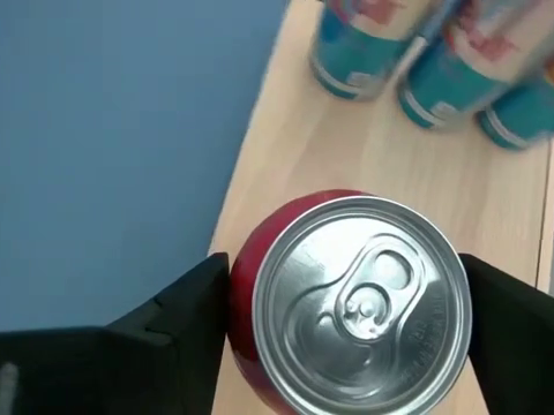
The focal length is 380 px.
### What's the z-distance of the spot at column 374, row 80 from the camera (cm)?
21.3 cm

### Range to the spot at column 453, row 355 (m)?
0.078 m

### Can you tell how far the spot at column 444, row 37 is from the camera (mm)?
181 mm

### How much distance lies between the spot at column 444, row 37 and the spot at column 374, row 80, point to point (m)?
0.044 m

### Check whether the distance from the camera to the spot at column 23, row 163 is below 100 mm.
No

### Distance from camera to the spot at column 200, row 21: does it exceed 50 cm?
No

